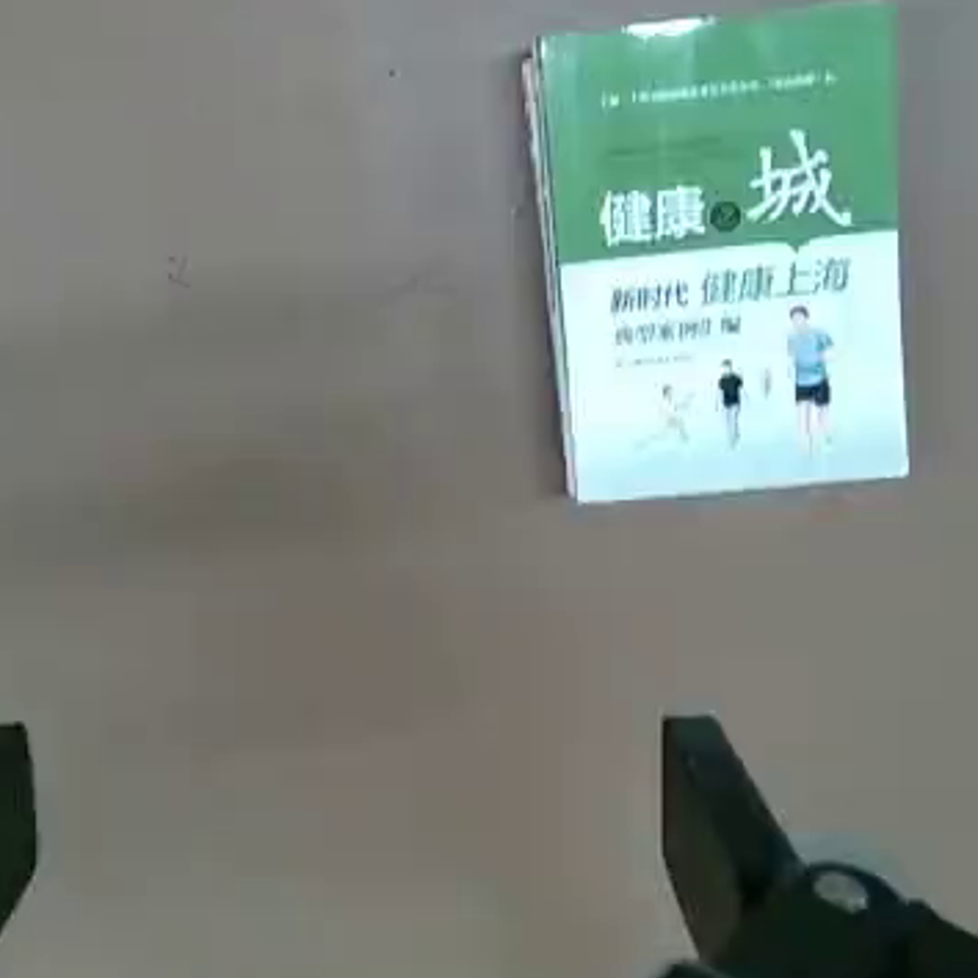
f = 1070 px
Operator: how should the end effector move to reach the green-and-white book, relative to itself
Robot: 161 mm to the right, 60 mm up, 392 mm forward
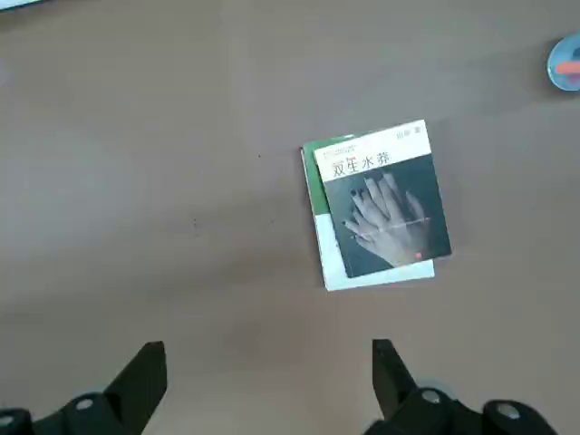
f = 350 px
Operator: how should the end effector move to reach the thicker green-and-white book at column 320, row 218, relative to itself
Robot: 53 mm to the right, 8 mm up, 405 mm forward
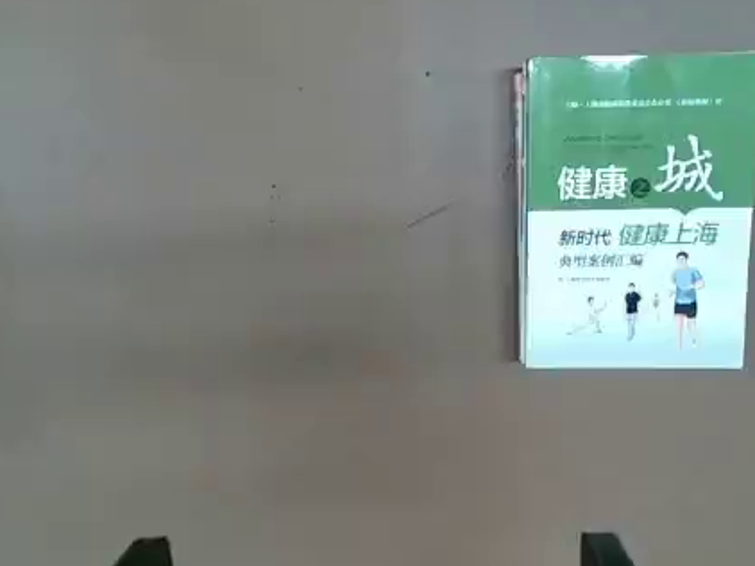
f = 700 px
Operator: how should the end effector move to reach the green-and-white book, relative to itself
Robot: 175 mm to the right, 73 mm up, 384 mm forward
